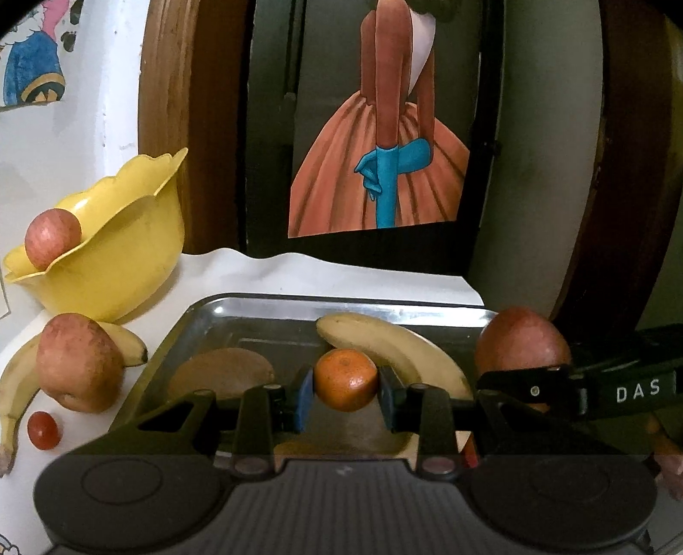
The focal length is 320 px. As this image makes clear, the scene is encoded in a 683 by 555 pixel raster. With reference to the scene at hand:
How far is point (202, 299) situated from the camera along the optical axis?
0.275 m

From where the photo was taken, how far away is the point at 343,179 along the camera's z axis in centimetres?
71.5

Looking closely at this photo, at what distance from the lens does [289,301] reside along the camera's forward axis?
0.281m

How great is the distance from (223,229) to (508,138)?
1211 mm

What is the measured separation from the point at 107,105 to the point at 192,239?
0.818 feet

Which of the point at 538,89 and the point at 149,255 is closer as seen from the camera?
the point at 149,255

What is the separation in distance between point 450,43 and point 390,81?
27.2 cm

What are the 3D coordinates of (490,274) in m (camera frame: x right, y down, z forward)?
(0.667, -0.020, 1.325)

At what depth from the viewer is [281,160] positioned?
618 mm

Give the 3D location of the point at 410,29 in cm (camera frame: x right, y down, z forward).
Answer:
(17.1, -63.2, 61.2)

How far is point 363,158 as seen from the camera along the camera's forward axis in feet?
2.354

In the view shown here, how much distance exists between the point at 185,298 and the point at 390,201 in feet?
2.079

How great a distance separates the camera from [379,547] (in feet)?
0.115

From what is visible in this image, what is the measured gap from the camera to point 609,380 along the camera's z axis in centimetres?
8.5

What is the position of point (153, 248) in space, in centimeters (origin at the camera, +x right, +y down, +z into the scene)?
(-15.2, -2.5, 22.6)

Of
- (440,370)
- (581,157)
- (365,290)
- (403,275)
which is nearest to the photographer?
(440,370)

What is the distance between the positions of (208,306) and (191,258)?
143 millimetres

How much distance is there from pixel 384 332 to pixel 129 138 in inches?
16.48

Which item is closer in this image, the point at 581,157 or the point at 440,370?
the point at 440,370

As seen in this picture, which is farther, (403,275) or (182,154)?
(403,275)

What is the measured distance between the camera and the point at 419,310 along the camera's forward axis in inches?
11.11

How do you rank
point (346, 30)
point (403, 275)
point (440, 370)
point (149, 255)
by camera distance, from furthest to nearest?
point (346, 30) > point (403, 275) > point (149, 255) > point (440, 370)

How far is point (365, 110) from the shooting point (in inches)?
26.05
